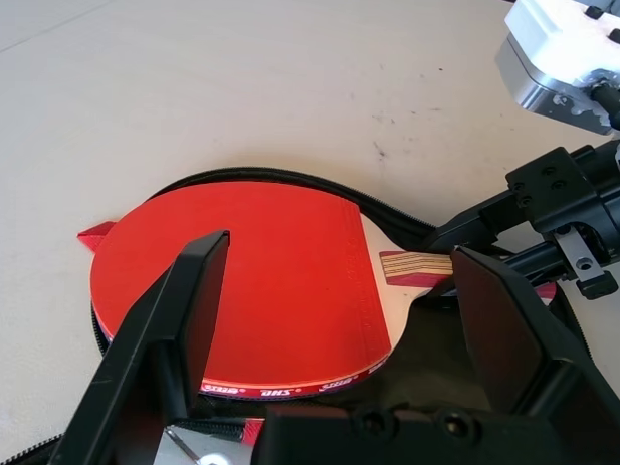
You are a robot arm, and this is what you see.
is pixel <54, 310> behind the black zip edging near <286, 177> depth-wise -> no
